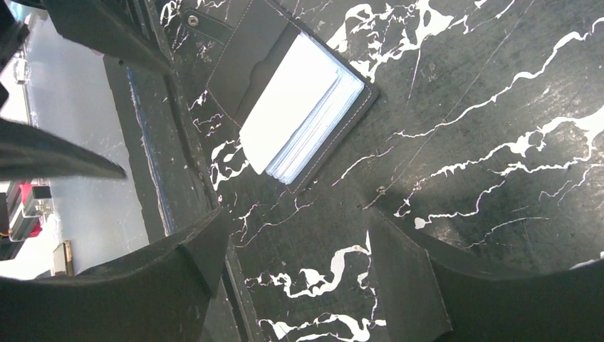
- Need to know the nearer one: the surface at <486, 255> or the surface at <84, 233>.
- the surface at <486, 255>
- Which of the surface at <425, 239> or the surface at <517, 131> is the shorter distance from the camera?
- the surface at <425, 239>
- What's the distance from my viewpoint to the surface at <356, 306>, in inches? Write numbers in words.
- nine inches
